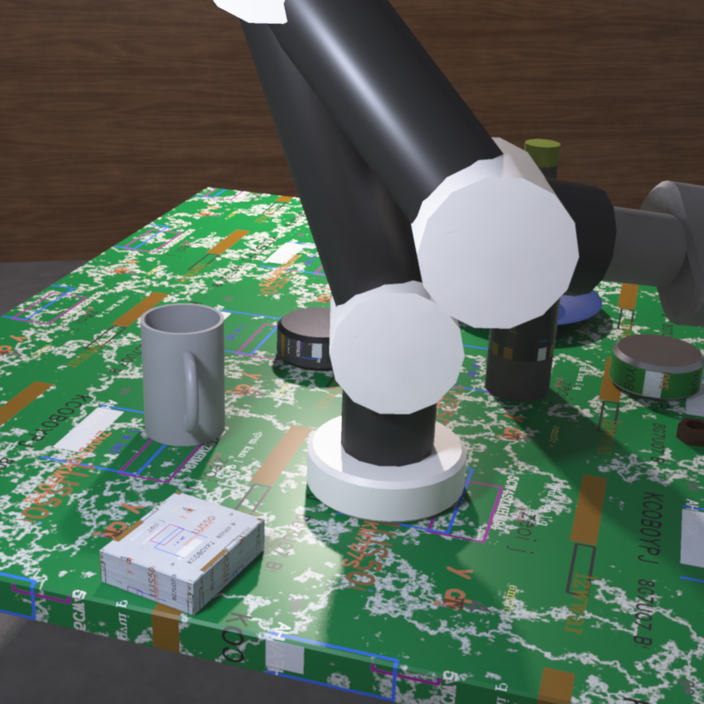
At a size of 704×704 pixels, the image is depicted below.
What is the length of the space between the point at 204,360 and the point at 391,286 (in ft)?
0.65

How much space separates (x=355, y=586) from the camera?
0.75 meters

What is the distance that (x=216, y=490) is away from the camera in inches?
33.63

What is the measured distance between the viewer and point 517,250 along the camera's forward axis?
64.5 cm

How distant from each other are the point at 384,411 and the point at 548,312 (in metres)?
0.26

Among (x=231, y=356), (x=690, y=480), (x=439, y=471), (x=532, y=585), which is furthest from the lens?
(x=231, y=356)

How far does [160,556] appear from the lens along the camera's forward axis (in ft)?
2.38

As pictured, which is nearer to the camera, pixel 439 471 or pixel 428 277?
pixel 428 277

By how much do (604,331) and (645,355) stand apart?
146 millimetres

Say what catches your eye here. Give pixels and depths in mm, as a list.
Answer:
- can (657, 367): 1014 mm
- box (182, 552): 732 mm

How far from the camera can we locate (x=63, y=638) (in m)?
1.88

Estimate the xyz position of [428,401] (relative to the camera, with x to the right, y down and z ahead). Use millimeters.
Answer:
(54, 35, 789)

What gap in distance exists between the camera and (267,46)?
710mm

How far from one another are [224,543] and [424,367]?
0.599 feet

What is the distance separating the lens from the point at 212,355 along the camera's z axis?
2.945ft

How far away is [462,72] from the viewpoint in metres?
3.64

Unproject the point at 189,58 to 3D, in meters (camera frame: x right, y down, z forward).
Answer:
(-0.503, -0.905, 3.441)

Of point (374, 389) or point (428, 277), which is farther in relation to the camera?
point (374, 389)
